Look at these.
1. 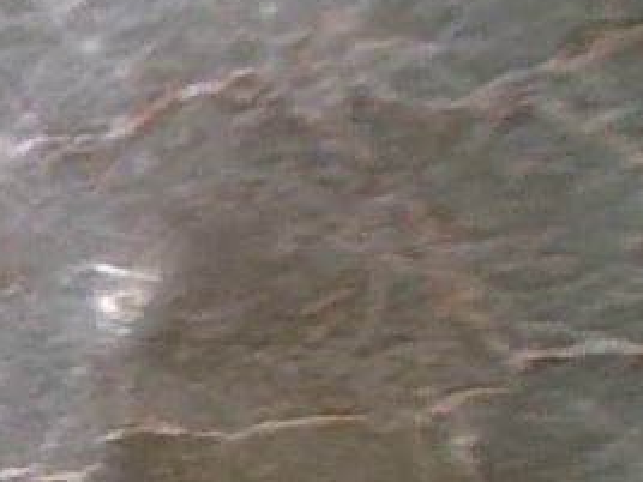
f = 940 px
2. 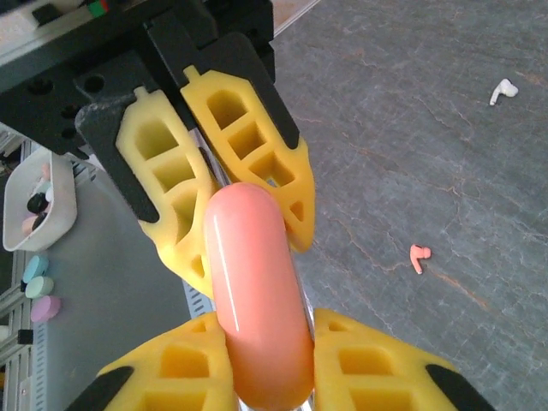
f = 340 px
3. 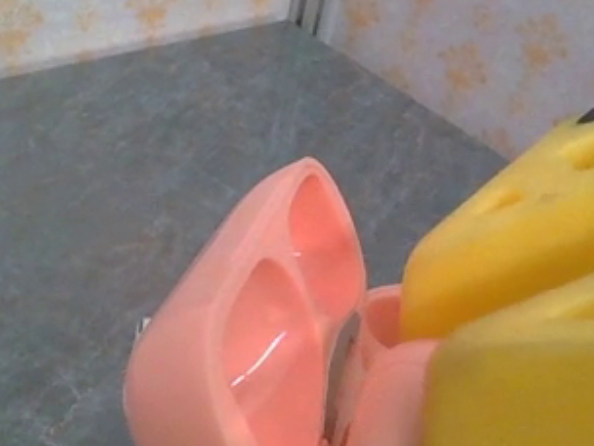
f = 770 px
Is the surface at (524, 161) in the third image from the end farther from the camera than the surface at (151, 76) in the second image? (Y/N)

N.

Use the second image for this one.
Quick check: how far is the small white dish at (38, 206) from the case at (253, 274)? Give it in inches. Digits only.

36.1

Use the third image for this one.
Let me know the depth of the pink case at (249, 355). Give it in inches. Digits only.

3.1

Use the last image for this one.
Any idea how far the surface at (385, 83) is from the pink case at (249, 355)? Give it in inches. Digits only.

29.3

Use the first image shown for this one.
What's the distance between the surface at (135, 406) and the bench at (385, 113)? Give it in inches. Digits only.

1.3

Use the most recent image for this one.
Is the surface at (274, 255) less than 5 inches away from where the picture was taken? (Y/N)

Y.

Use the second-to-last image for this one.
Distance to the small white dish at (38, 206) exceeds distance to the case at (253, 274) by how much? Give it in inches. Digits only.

28.3

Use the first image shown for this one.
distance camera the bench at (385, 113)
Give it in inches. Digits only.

2.5

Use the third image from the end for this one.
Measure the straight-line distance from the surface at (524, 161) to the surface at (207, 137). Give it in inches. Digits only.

0.8

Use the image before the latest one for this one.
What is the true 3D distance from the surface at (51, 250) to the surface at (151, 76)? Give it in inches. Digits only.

32.1

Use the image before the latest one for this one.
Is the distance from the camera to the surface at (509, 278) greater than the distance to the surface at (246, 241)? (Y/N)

Y.

